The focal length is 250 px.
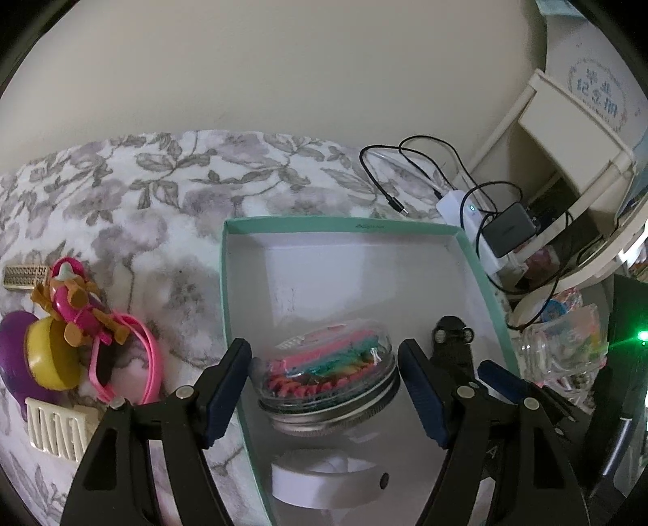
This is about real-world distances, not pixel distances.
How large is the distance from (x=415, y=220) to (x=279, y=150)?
17.2 cm

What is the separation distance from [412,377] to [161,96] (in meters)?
0.372

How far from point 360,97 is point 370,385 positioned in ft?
1.119

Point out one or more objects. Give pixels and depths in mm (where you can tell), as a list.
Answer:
- jar (328, 380): 88 mm
- yellow-and-purple toy (45, 356)
- floral blanket (162, 194): 174 mm
- teal-rimmed box (344, 225): 190 mm

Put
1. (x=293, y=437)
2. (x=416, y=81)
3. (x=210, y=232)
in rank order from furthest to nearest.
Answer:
(x=416, y=81) > (x=210, y=232) > (x=293, y=437)

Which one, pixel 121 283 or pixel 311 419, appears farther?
pixel 121 283

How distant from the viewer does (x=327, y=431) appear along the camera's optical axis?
0.270ft

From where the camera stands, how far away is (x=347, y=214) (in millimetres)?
223

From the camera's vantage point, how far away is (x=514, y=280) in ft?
1.077

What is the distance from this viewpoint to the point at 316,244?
0.194m

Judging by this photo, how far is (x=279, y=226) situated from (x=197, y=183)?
9.5cm

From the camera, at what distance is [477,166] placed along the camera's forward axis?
0.390m

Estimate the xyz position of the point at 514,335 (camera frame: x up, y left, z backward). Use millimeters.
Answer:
(-69, -231, -229)

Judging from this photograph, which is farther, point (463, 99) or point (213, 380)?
point (463, 99)

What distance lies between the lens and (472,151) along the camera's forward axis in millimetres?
363

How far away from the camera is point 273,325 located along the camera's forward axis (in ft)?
0.508

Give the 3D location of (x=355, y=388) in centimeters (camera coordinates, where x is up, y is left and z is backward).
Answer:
(-4.2, -1.2, -8.7)

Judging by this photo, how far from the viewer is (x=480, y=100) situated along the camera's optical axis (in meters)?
0.266
